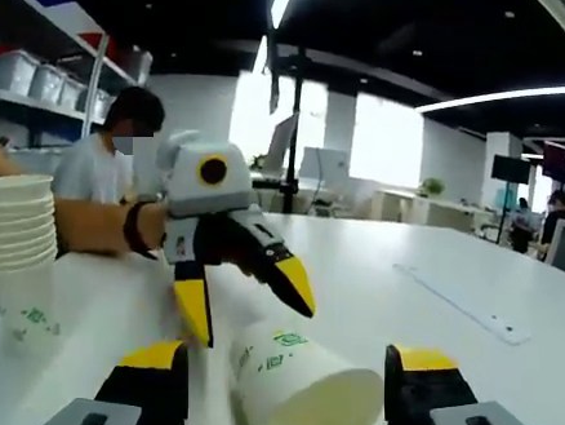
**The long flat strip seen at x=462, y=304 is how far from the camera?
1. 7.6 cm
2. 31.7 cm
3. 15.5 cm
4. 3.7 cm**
2

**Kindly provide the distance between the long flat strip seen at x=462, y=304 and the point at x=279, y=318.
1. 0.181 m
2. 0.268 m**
2

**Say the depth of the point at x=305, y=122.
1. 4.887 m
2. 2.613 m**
1

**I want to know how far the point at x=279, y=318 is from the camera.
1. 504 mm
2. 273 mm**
2

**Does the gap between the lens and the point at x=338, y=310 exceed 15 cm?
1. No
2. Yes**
2

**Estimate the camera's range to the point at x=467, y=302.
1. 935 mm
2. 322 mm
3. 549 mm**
2

